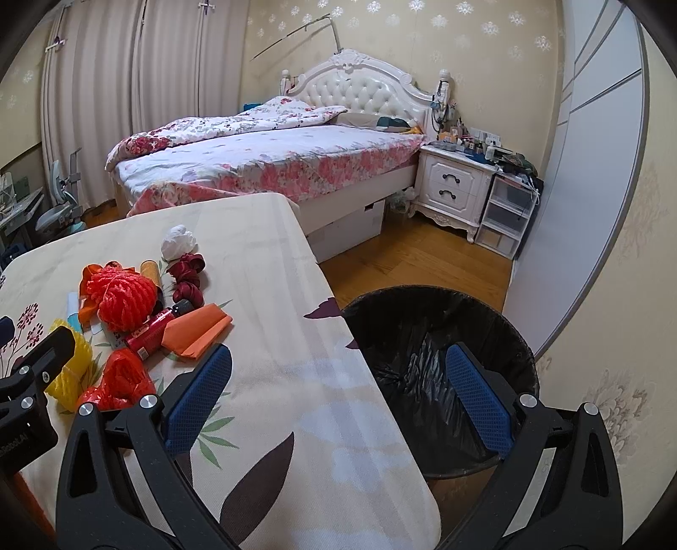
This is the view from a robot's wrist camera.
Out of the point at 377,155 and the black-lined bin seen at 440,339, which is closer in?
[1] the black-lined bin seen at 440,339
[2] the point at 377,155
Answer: 1
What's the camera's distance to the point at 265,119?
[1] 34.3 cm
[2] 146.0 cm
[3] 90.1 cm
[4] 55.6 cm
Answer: 2
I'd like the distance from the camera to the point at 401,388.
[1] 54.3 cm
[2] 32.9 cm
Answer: 2
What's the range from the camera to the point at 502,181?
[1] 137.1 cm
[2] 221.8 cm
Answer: 1
